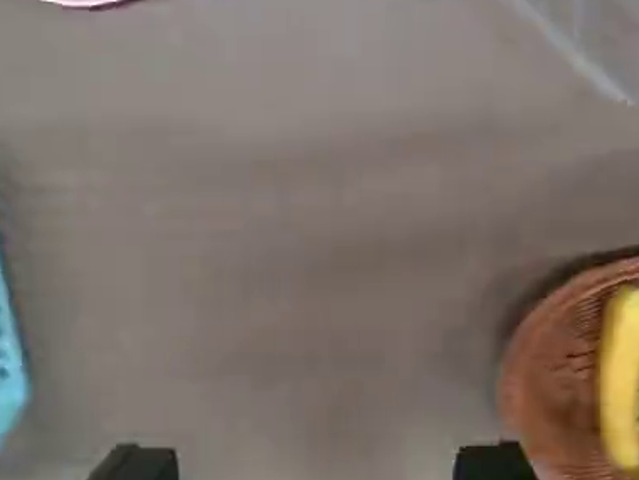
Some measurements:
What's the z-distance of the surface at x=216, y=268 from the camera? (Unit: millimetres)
Its depth is about 608 mm.
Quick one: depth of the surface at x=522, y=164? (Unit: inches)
Somewhere near 22.0 in.
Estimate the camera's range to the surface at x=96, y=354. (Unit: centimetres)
The depth is 64.5 cm.
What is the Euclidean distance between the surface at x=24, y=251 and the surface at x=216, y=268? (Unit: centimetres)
Roughly 17.6 cm.
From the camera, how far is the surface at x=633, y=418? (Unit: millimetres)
I'd estimate 586 mm.
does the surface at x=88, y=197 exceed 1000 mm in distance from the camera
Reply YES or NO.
NO.
